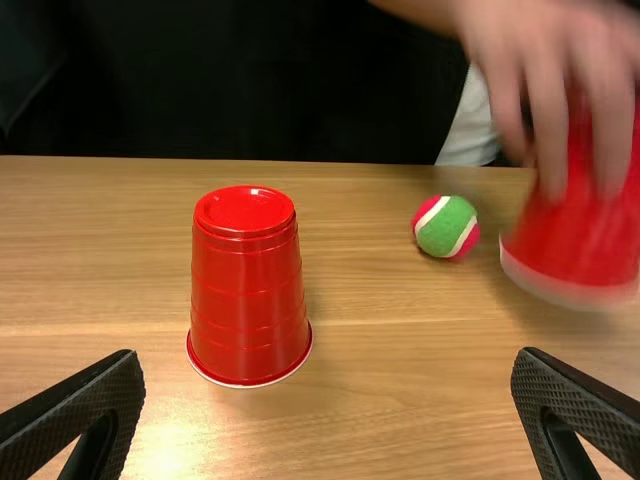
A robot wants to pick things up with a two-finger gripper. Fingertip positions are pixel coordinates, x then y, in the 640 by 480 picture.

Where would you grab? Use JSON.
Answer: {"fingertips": [[173, 259], [315, 254]]}

